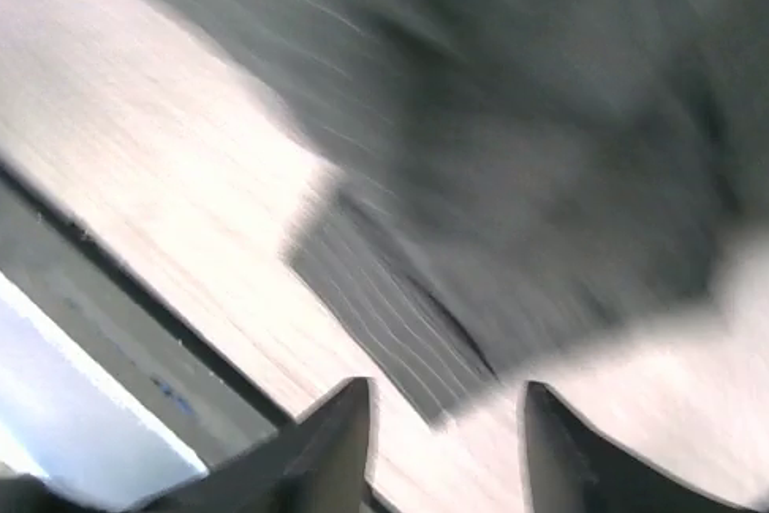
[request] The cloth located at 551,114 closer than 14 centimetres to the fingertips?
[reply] Yes
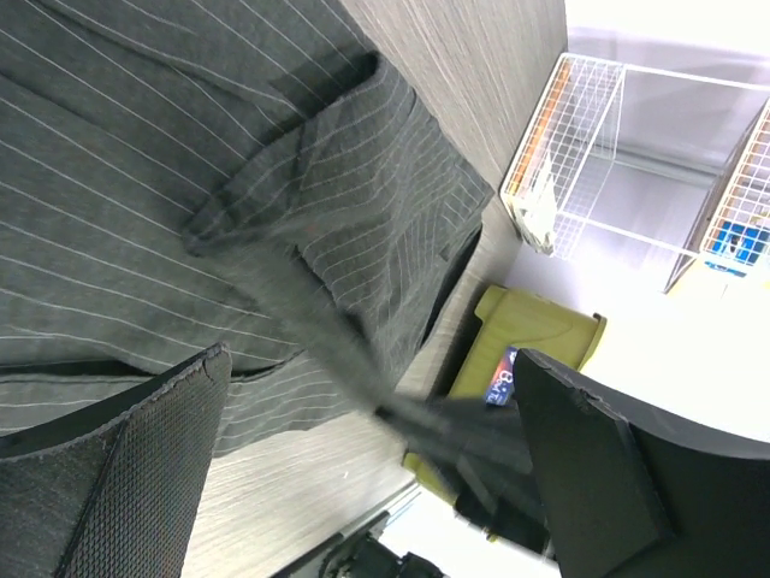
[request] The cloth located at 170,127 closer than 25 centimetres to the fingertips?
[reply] Yes
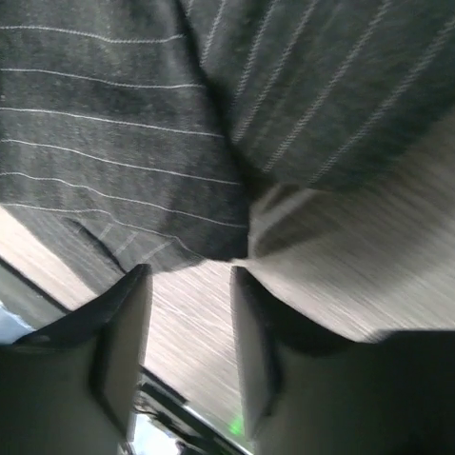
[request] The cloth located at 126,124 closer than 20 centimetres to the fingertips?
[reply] Yes
